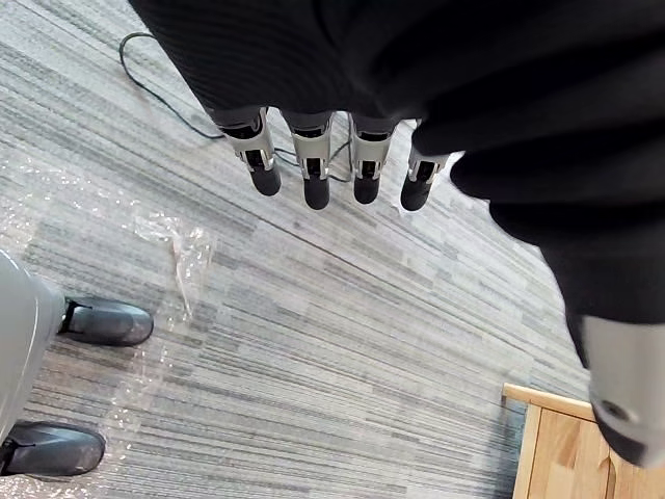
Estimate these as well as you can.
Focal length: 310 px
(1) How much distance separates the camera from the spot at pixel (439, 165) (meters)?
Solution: about 0.119m
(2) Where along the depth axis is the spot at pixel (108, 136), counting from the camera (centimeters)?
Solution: about 49.5cm
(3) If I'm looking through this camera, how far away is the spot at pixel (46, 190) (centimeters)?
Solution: about 45.4cm
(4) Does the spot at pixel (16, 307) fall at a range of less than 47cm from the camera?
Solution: yes
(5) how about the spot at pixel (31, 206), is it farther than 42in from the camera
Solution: no
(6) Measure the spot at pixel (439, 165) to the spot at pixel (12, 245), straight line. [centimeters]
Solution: about 58.6cm
